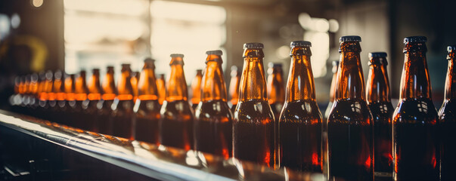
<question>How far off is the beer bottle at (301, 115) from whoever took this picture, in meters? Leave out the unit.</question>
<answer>0.829</answer>
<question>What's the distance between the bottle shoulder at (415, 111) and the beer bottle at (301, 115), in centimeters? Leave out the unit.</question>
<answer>15.6</answer>
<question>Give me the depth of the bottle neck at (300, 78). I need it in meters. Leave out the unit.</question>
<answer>0.836</answer>
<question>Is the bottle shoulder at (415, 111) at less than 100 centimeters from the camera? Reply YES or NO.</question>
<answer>YES</answer>
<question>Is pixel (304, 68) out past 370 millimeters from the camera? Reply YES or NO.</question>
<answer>YES</answer>
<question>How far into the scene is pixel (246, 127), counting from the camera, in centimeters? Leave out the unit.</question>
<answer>84.3</answer>
